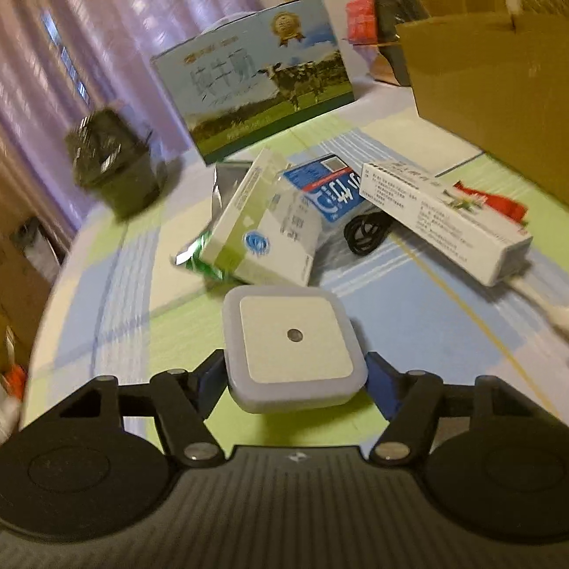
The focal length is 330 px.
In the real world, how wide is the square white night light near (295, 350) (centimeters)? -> Something like 5.9 cm.
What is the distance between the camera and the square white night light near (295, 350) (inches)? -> Looks like 5.3 in.
